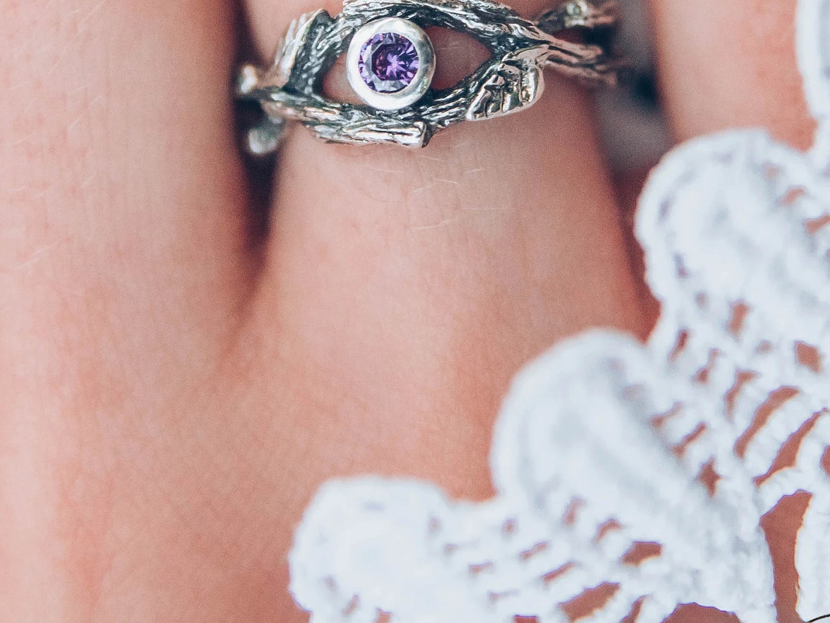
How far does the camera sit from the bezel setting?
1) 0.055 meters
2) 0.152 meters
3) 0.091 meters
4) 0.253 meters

3

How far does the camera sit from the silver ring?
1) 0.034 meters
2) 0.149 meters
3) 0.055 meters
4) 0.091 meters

4

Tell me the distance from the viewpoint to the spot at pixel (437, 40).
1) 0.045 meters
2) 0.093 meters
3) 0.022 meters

2

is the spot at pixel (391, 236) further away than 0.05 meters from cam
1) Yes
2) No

1

